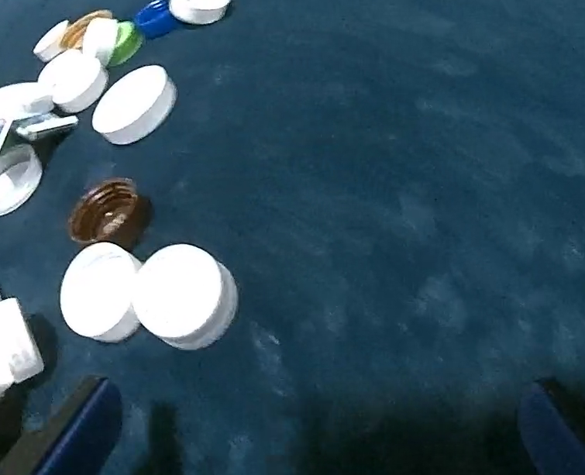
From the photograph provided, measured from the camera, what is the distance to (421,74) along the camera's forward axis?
17.8cm

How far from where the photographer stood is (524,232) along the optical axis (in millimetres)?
133

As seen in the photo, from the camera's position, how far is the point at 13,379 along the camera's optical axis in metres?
0.145

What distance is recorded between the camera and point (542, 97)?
158 mm

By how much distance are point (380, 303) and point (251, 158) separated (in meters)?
0.077

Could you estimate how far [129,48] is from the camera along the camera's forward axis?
0.828 feet

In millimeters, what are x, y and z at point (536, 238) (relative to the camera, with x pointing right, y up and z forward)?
(74, 0, 131)

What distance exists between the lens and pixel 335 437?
0.119 meters

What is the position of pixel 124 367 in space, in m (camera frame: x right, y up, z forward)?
(-0.056, -0.042, 0.146)

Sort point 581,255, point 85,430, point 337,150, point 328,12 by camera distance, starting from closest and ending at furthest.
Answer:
point 85,430 → point 581,255 → point 337,150 → point 328,12

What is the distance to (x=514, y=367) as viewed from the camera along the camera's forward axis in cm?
11.5

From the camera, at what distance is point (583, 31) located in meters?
0.172

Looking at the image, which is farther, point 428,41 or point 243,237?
point 428,41

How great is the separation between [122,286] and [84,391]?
50 mm

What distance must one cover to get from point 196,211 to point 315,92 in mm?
68

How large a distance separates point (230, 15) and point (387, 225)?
166 millimetres

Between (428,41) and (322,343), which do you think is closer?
(322,343)

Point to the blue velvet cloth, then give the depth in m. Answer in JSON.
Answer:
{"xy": [476, 110], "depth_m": 0.162}
